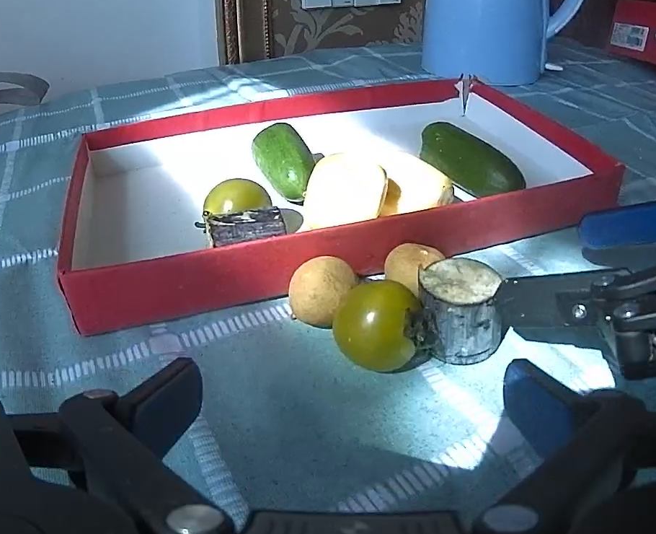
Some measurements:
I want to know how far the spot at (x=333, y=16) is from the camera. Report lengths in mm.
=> around 756mm
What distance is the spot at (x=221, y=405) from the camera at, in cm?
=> around 19.1cm
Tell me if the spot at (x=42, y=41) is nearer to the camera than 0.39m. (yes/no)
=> no
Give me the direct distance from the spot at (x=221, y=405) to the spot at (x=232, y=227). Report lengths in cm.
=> around 7.7cm
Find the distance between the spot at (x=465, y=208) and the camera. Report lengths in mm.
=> around 248mm
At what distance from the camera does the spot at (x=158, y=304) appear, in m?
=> around 0.222m
